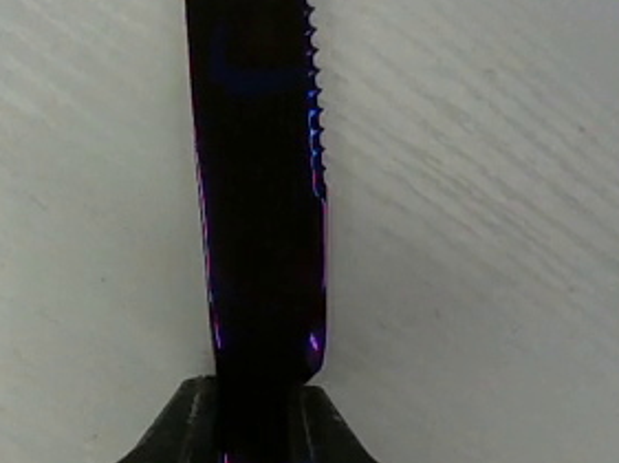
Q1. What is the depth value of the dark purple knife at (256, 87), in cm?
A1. 13.2 centimeters

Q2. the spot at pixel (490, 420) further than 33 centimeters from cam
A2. no

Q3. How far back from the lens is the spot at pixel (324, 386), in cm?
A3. 15.3 centimeters

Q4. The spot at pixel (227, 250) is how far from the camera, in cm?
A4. 13.9 centimeters

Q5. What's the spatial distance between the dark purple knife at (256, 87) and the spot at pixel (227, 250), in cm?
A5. 2.6 centimeters

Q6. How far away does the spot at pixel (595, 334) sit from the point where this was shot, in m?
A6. 0.157 meters

